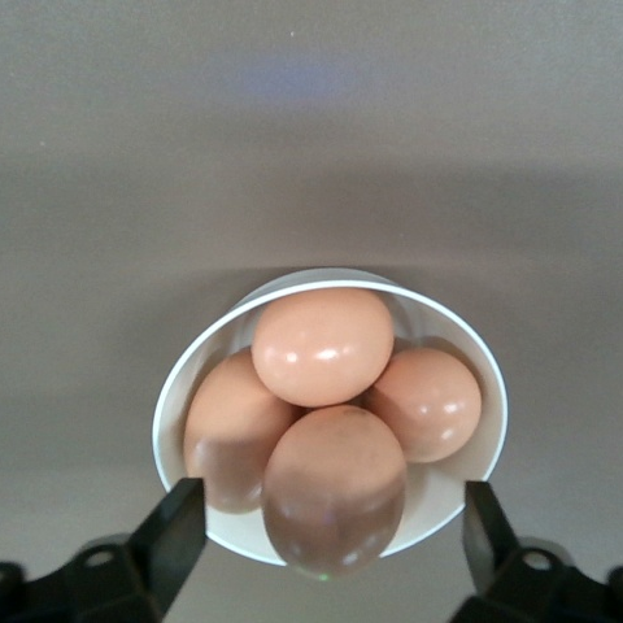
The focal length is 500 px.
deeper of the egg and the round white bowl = round white bowl
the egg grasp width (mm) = 45
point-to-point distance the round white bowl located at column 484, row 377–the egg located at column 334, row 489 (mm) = 69
